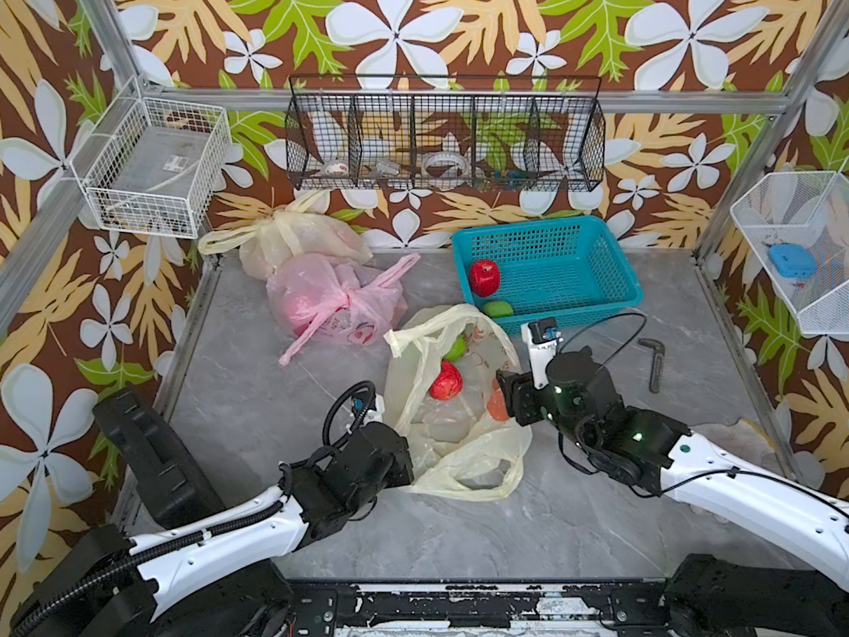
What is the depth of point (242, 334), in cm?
109.1
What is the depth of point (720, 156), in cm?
106.3
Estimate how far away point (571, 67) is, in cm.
91.2
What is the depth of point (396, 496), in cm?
87.5
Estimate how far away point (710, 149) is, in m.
1.050
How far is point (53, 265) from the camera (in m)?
0.734
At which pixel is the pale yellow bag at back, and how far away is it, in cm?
(300, 227), 107.0 cm
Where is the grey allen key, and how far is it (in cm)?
(653, 380), 100.6 cm
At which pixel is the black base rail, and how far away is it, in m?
(314, 612), 0.756 m
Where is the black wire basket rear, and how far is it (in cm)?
(356, 131), 97.9 cm
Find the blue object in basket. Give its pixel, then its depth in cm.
(792, 260), 84.9 cm
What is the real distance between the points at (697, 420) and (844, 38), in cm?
69.5
